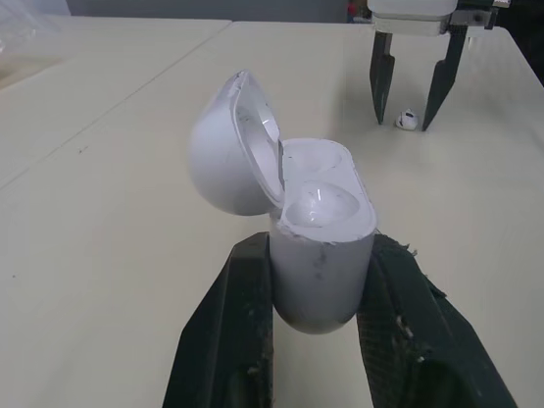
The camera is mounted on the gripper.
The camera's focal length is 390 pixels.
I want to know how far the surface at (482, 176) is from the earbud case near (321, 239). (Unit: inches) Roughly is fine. 9
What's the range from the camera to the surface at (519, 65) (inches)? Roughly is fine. 15
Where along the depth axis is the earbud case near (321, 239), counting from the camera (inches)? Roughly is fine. 3
